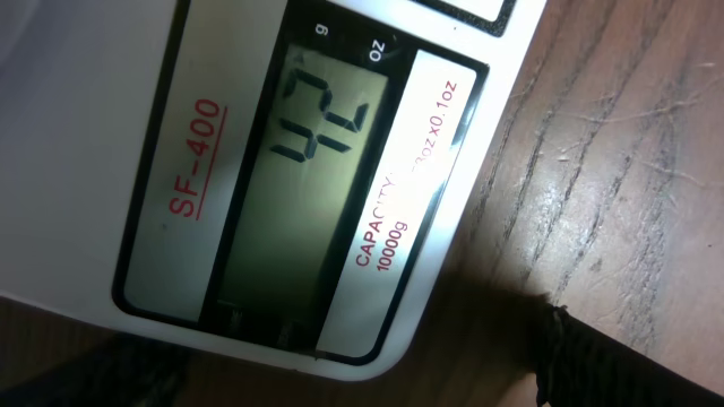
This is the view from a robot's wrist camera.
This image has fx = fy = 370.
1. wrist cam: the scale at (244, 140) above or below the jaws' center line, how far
Just 2.1 inches up.
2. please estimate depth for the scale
I'd estimate 2.8 inches.
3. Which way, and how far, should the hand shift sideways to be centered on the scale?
0.9 inches left or so.
